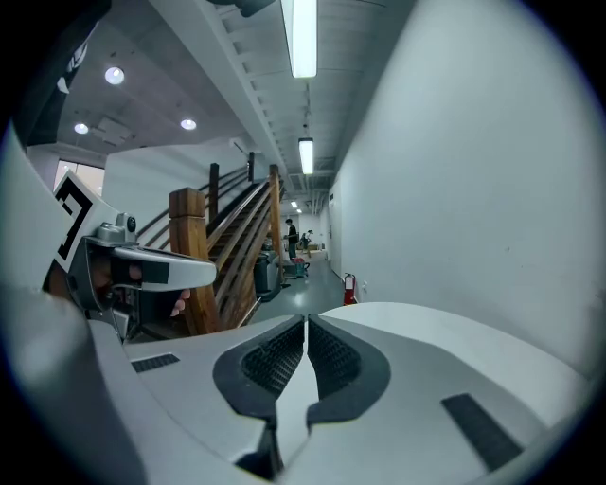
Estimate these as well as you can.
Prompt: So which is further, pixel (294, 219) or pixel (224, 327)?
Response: pixel (294, 219)

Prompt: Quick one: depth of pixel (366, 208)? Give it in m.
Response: 1.40 metres

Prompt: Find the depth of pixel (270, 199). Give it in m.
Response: 2.52 metres

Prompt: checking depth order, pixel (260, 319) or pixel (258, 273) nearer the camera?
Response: pixel (260, 319)

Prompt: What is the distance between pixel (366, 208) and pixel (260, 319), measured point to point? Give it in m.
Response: 1.80 metres

